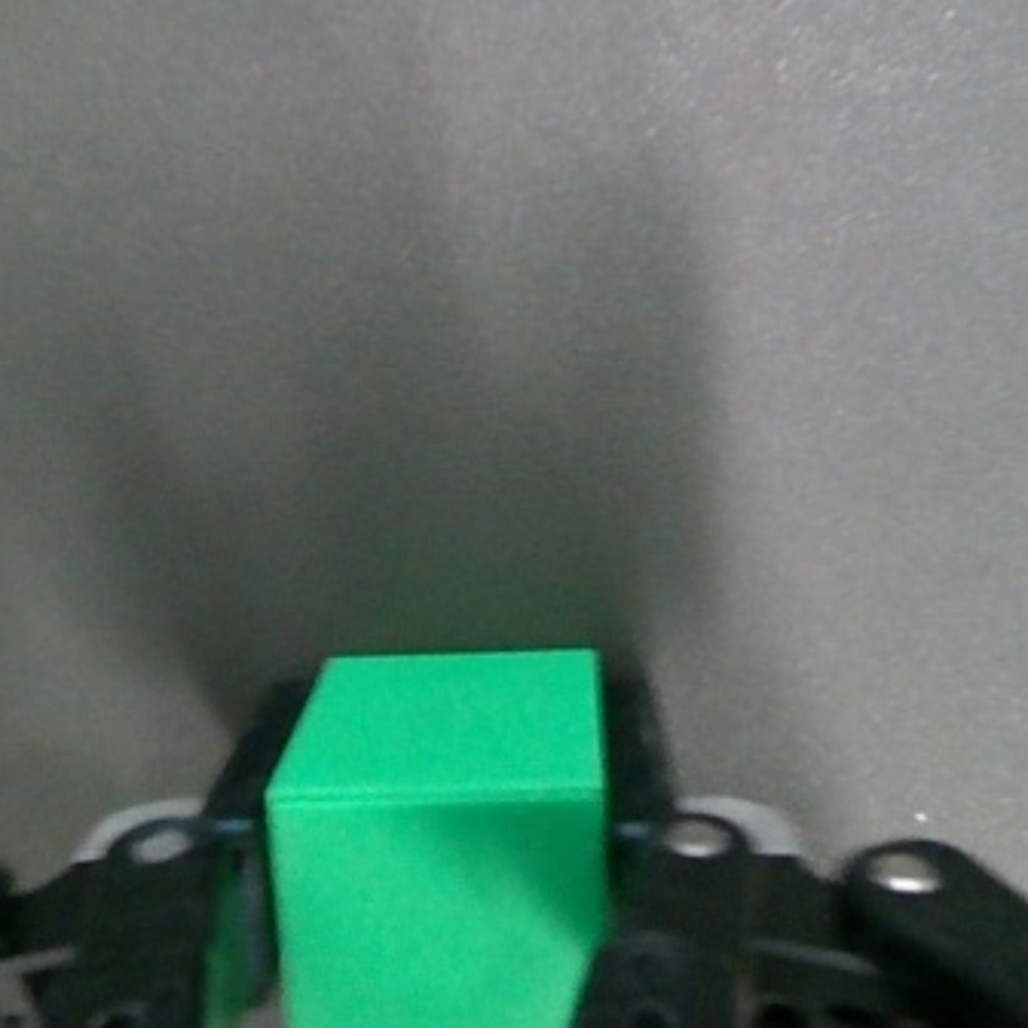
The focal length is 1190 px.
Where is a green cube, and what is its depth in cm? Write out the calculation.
Location: (439, 833)
Edges: (270, 861), (607, 861)
Size in the image = 607 − 270 = 337 px
Physical size ≈ 3.5 cm
Distance from the camera = focal length × physical size / size in the image = 1190 × 3.5 / 337 = 12.4 cm
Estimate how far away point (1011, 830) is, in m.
0.152
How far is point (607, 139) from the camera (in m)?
0.142
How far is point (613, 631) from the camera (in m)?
0.152
